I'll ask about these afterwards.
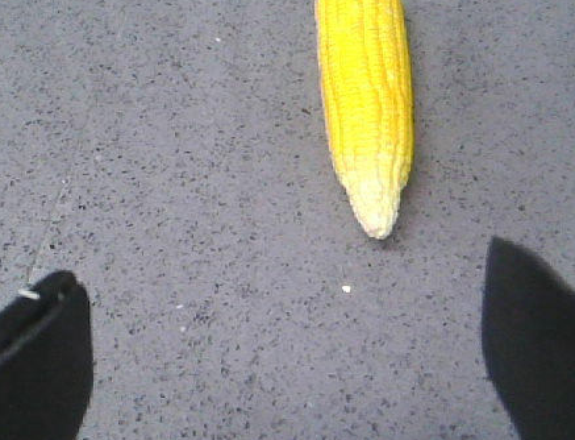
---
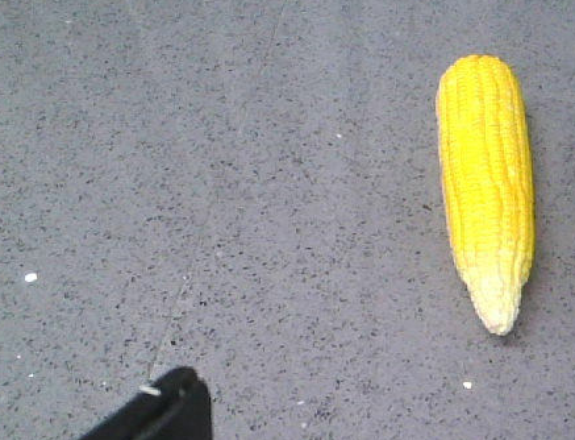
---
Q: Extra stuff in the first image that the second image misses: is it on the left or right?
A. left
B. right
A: B.
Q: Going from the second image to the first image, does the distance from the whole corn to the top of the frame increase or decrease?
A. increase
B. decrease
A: B.
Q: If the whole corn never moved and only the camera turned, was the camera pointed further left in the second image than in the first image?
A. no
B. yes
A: B.
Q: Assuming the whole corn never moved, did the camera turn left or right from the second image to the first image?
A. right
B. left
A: A.
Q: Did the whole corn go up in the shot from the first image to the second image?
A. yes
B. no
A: B.
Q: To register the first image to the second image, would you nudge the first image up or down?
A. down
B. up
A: A.
